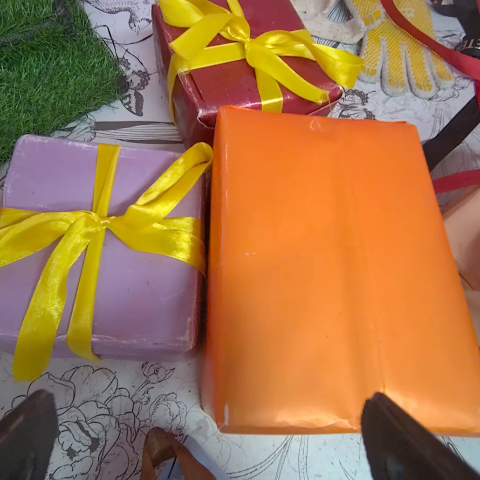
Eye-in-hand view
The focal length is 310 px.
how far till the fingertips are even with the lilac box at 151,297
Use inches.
3.5 inches.

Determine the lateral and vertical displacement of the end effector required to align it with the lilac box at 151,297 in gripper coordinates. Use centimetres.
Left by 3.6 centimetres, then down by 3.0 centimetres.

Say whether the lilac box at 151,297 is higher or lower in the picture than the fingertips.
Higher.

